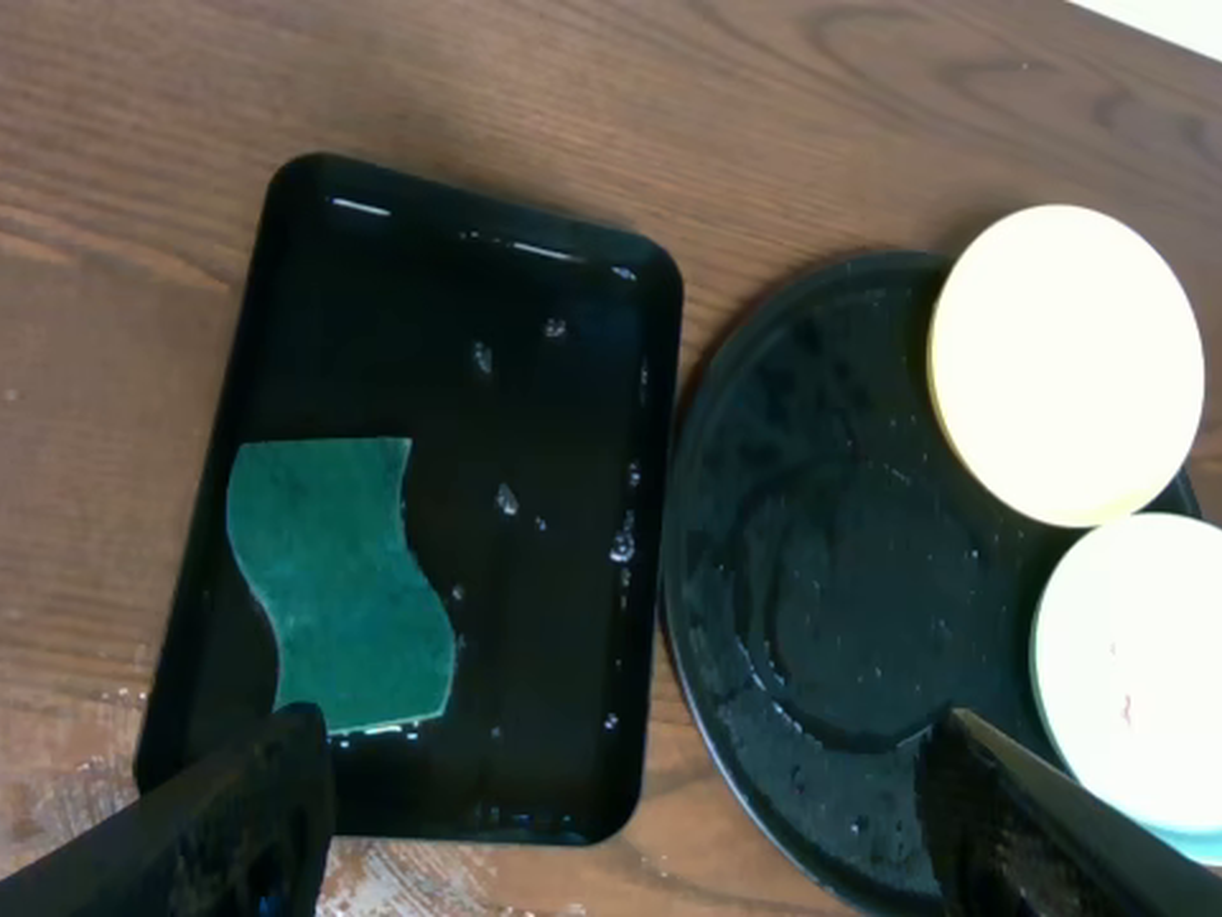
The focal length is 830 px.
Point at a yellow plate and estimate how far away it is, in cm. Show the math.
Location: (1070, 362)
Edges: (959, 258), (1175, 474)
Apparent span = sqrt((1175 - 959)**2 + (474 - 258)**2) = 305 px
Physical span ~ 18.3 cm
Distance = focal length * physical span / apparent span = 830 * 18.3 / 305 = 49.8 cm
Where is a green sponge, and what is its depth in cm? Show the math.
Location: (339, 584)
Edges: (307, 440), (373, 728)
Apparent span = sqrt((373 - 307)**2 + (728 - 440)**2) = 295 px
Physical span ~ 12.4 cm
Distance = focal length * physical span / apparent span = 830 * 12.4 / 295 = 34.9 cm
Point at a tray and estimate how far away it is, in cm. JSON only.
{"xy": [828, 587], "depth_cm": 42.8}
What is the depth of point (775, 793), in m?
0.394
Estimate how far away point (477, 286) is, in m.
0.395
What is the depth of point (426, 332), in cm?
38.4
